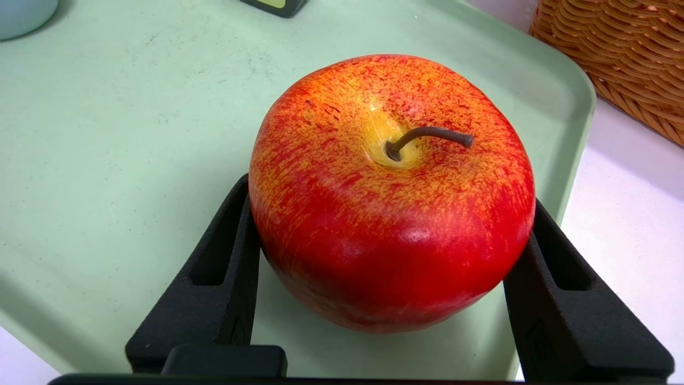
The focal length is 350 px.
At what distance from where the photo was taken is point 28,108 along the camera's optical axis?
5.89 inches

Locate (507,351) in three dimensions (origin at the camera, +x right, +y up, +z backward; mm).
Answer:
(62, -59, -131)

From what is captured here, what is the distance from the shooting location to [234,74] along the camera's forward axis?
0.583ft

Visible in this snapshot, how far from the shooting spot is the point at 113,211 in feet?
0.442

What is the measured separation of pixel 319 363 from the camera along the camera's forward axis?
122 millimetres

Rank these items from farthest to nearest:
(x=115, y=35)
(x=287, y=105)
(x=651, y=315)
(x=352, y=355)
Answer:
1. (x=115, y=35)
2. (x=651, y=315)
3. (x=352, y=355)
4. (x=287, y=105)

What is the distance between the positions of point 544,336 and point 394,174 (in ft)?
0.160

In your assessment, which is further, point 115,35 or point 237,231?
point 115,35

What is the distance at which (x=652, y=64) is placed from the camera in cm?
18.6

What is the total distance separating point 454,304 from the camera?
0.075m

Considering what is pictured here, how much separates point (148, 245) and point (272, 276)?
0.159 ft

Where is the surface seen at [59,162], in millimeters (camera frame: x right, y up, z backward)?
(-117, 13, -141)

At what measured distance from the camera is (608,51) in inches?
7.76

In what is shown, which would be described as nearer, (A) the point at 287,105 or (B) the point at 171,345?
(B) the point at 171,345

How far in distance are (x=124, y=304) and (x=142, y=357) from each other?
0.241 ft

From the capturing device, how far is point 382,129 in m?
0.085

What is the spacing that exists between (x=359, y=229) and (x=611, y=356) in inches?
2.00

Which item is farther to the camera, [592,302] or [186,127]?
[186,127]

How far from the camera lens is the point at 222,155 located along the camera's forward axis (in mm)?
154

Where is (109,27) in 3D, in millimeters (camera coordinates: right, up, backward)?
(-122, 87, -179)

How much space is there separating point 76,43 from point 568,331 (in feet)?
0.752

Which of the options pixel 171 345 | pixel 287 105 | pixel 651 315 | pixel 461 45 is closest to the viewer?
pixel 171 345

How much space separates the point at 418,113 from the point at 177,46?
152mm
